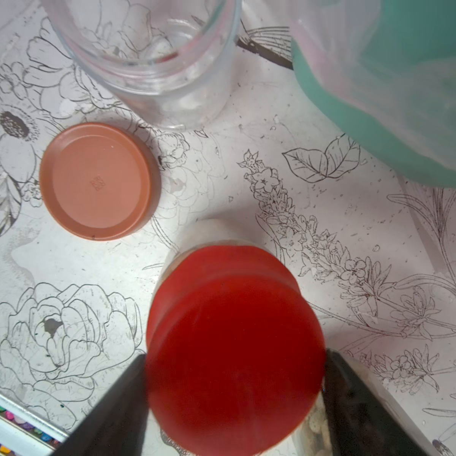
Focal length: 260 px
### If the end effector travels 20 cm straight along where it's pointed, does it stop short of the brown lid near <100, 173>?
No.

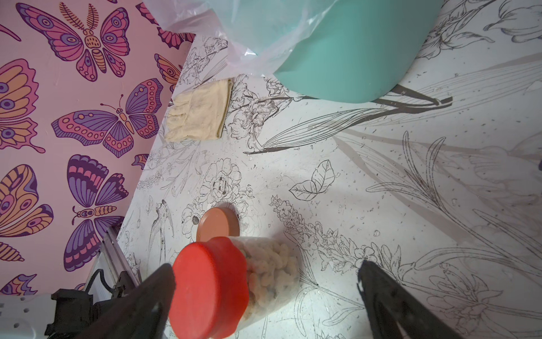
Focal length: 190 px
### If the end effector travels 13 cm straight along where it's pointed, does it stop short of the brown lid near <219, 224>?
Yes.

